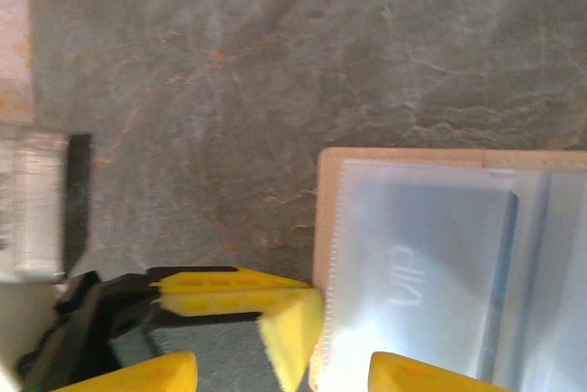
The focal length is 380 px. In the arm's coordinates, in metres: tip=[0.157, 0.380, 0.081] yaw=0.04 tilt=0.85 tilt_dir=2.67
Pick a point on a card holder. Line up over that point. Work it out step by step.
Card holder: at (497, 289)
Going straight down, the gripper lands at: (393, 319)
Gap right in the image ~ 0.032 m
Gap up in the image ~ 0.016 m
Image right, in the arm's axes = (cos(yaw), sin(yaw)) = (cos(0.04), sin(0.04)) = (0.999, 0.040)
Image up, in the arm's axes = (-sin(yaw), cos(yaw)) = (-0.040, 0.999)
Move = gap right * image right + gap up * image up = 0.032 * (0.999, 0.040) + 0.016 * (-0.040, 0.999) = (0.031, 0.017) m
New position = tip + move = (0.157, 0.380) + (0.031, 0.017) = (0.188, 0.397) m
Distance to move = sqrt(0.031**2 + 0.017**2) = 0.035 m
Lined up to begin with (within 0.02 m)? 0.035 >= 0.02, so no
